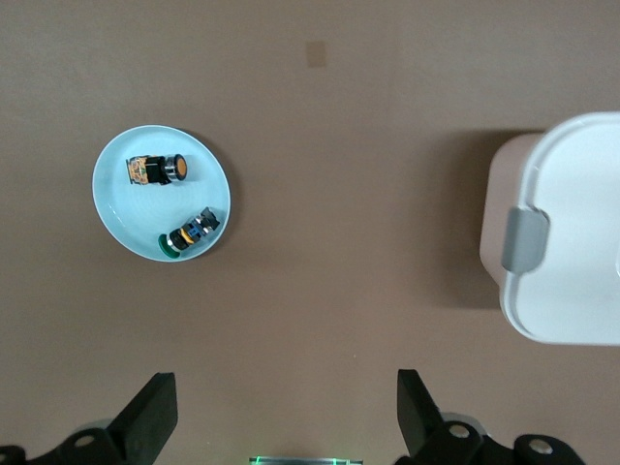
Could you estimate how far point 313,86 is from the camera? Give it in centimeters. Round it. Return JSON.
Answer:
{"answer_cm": 47}
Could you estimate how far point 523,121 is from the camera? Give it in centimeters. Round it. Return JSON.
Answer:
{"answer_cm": 48}
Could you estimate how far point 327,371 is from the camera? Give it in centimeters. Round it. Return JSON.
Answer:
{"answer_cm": 59}
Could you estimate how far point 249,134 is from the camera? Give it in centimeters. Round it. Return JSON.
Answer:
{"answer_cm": 49}
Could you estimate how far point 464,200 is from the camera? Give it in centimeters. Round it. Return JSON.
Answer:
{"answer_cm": 51}
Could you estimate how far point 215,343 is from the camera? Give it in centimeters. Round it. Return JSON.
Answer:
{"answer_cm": 58}
